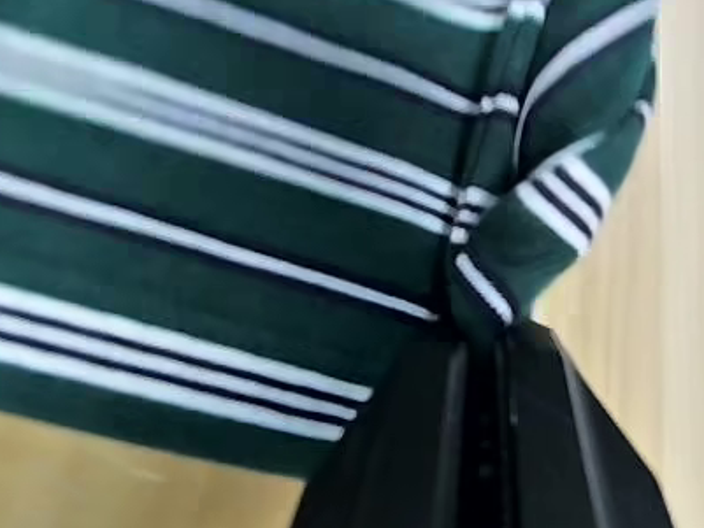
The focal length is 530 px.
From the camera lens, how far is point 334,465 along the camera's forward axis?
2.52 inches

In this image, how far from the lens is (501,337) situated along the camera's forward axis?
0.078m

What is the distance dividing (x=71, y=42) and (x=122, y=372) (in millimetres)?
82

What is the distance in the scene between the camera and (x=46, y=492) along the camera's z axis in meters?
0.120

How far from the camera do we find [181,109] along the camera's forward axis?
0.142 metres

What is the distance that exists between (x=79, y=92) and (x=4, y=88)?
0.015 metres

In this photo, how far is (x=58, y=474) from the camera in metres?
0.121

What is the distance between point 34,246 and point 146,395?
0.139 ft

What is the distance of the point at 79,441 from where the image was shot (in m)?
0.123

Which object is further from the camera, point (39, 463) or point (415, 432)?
point (39, 463)

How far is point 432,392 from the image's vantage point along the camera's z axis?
0.226 feet

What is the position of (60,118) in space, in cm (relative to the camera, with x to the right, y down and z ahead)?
(-6.8, -3.4, 14.1)

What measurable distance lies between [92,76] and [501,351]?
123mm

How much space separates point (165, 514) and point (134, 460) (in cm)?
1.4

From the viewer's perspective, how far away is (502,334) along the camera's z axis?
78 mm

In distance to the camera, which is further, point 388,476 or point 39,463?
point 39,463

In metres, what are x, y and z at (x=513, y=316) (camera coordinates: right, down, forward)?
(0.028, 0.009, 0.088)

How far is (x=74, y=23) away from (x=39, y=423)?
0.095m

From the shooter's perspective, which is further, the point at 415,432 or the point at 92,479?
the point at 92,479

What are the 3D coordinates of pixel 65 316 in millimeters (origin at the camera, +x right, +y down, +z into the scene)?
(-63, 12, 130)

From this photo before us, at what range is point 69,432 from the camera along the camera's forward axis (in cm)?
12.4
